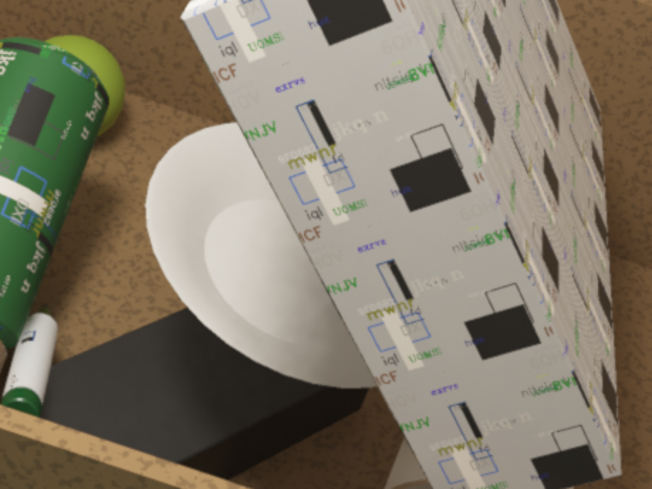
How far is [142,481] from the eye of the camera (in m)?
0.443

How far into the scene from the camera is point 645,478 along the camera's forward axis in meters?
0.724

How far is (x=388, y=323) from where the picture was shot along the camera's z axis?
43.0 centimetres

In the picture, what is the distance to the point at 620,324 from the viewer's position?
0.804 meters

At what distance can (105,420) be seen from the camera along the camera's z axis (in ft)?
2.006

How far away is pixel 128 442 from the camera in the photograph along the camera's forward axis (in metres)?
0.606

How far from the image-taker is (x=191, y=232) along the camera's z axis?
1.919 feet

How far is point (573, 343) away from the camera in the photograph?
44.2cm
